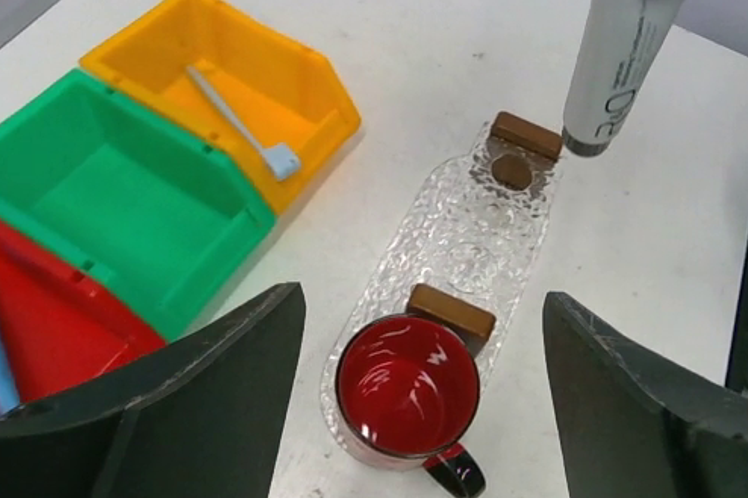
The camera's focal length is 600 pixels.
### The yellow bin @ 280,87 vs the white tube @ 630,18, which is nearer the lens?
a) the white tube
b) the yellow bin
a)

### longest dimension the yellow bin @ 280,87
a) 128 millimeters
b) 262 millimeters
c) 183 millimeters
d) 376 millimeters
c)

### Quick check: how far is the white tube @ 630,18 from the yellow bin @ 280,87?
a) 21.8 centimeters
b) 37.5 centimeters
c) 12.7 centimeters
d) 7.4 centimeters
b)

